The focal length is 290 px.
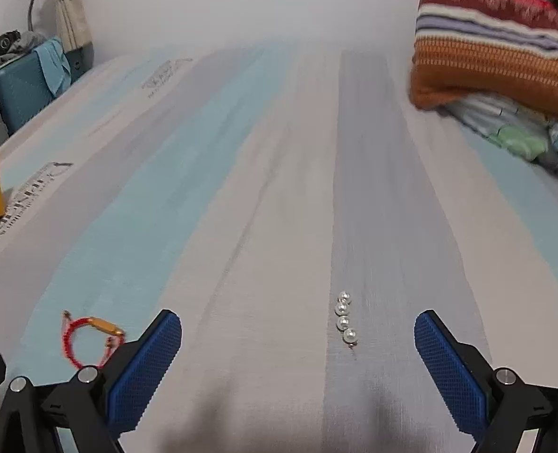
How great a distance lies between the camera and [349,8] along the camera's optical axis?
0.76 meters

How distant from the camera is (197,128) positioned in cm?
50.1

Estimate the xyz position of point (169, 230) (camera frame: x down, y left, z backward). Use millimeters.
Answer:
(3, 122, -307)

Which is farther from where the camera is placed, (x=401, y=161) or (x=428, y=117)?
(x=428, y=117)

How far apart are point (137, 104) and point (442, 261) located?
738 mm

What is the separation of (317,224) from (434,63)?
499 mm

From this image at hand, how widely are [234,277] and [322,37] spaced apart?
3.065 feet

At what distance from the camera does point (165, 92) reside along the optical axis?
0.67 m

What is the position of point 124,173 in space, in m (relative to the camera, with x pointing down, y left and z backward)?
(-0.083, 0.240, -0.401)

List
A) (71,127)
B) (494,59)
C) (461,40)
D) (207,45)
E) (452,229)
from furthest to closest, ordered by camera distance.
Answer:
(207,45) > (71,127) > (461,40) > (494,59) > (452,229)

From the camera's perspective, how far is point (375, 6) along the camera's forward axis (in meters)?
0.73

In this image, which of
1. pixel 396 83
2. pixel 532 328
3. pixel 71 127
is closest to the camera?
pixel 532 328

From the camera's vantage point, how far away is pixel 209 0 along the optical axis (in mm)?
788

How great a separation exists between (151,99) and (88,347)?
0.65 meters

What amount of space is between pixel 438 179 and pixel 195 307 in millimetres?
372

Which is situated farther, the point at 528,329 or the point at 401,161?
the point at 401,161

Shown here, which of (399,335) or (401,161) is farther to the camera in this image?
(401,161)

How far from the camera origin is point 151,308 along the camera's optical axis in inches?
9.09

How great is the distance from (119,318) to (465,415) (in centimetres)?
25.6

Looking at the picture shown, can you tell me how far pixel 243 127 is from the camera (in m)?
0.50

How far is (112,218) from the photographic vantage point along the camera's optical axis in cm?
32.2

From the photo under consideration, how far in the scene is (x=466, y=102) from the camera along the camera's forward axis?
513mm

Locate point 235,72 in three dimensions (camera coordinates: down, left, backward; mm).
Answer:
(-431, 129, -728)
